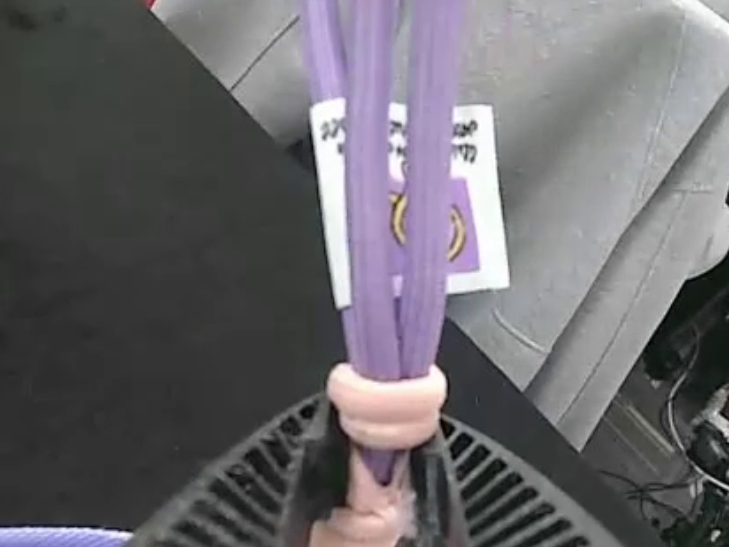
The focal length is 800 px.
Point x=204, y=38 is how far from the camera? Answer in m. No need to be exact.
0.83
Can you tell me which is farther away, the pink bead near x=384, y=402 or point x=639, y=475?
point x=639, y=475
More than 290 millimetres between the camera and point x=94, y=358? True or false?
true
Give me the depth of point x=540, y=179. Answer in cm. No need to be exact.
72
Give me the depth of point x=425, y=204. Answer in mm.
117
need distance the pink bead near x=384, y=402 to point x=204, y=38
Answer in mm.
767
